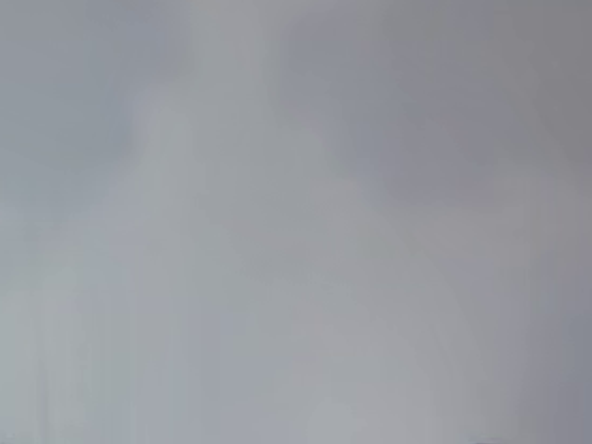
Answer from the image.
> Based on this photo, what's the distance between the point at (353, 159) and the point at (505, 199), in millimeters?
36 mm.
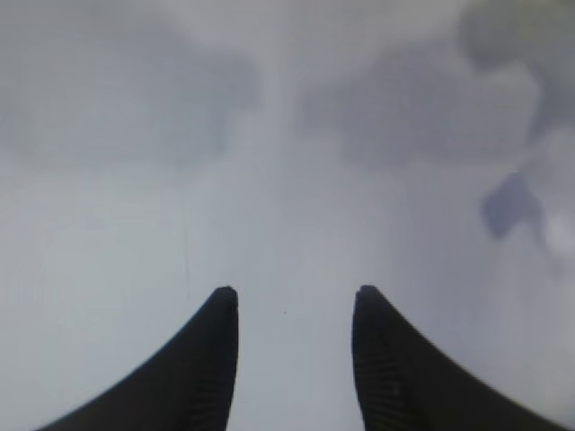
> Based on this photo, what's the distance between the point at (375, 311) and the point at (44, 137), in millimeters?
175 mm.
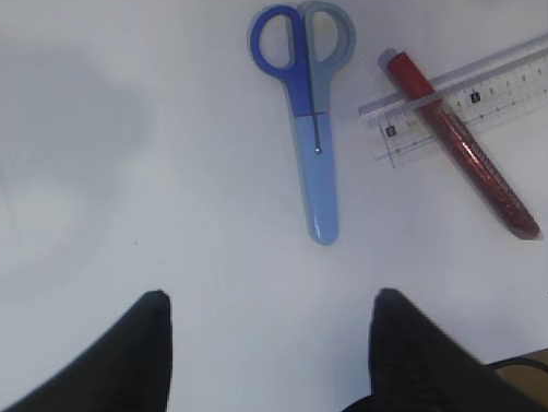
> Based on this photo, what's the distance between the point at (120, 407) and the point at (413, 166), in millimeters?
237 mm.
